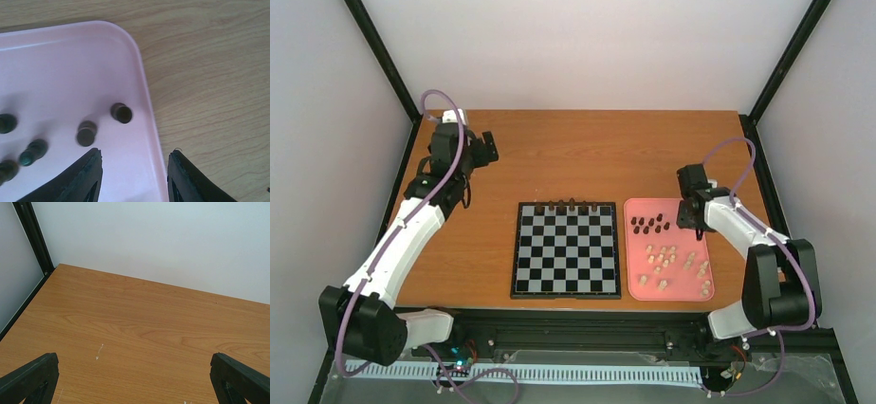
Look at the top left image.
more distant: the pink tray at 127,50 or pixel 80,191: The pink tray at 127,50
direct distance the pink tray at 127,50–pixel 152,58: 2.7 centimeters
pixel 152,58 vs pixel 45,81 farther: Pixel 152,58
pixel 226,88 → pixel 192,81 length: 4.3 centimeters
pixel 81,170 depth: 6.4 centimeters
pixel 208,45 distance to camera: 17.5 centimeters
dist pixel 208,45 to pixel 45,81: 16.4 centimeters
pixel 192,81 depth estimate: 17.2 centimeters
